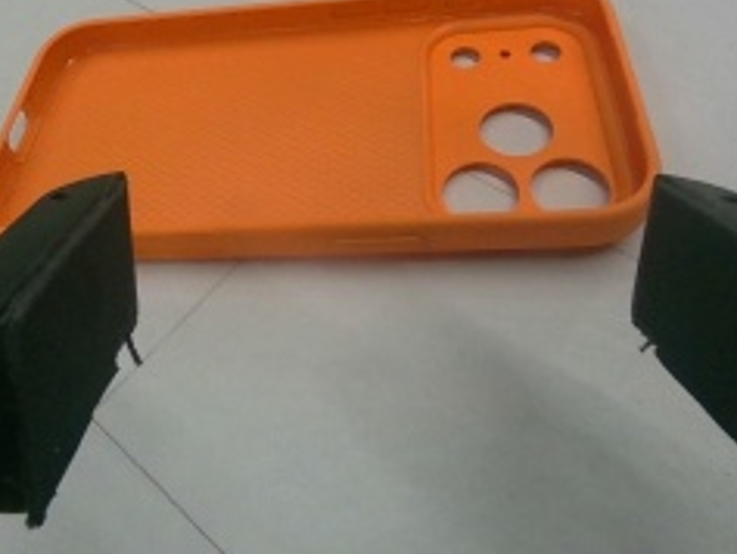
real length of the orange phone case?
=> 15.8 centimetres
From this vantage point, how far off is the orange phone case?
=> 16.9 centimetres
